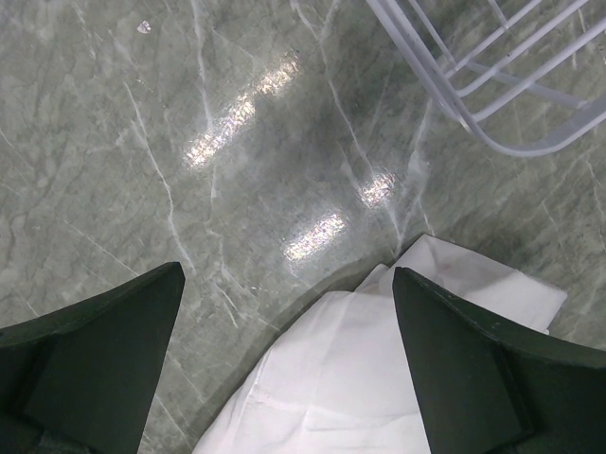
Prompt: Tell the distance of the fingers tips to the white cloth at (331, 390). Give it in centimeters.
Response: 14.5 cm.

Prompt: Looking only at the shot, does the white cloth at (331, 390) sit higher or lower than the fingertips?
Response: Lower.

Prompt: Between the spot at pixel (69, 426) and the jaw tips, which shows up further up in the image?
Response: The jaw tips.

